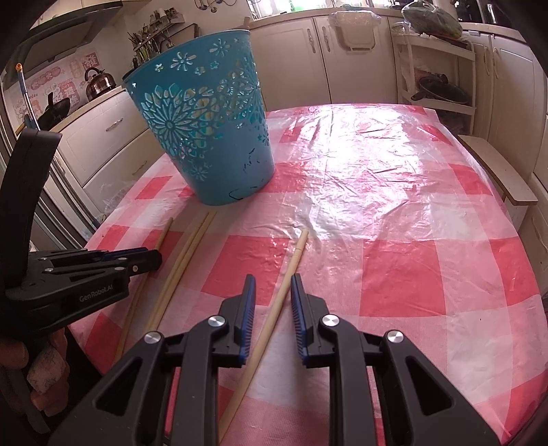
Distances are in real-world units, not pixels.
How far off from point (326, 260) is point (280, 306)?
0.044m

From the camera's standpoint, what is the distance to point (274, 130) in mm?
322

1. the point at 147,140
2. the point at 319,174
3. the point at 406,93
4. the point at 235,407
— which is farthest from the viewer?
the point at 147,140

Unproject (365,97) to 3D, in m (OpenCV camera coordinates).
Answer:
(0.476, -0.691, 0.866)

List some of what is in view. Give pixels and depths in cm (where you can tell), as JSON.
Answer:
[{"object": "table", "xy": [394, 206], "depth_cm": 15.3}, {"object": "wooden bench", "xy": [497, 172]}, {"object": "kettle", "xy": [99, 82]}]

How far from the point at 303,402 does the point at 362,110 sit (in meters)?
0.400

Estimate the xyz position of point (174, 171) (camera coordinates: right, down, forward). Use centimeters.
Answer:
(-16.9, -9.9, 31.8)

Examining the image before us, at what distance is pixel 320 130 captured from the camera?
0.284 metres

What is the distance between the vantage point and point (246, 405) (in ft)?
0.270

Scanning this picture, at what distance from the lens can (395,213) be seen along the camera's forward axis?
0.484 feet

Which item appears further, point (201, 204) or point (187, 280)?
point (201, 204)

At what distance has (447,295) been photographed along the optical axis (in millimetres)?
91

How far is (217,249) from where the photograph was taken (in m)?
0.172

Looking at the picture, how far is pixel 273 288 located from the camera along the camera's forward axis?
13.4 centimetres

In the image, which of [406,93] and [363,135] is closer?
[363,135]

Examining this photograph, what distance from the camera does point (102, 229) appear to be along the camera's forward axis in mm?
253

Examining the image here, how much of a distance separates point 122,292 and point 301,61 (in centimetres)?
116.1

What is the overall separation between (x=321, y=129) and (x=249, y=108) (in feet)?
0.529
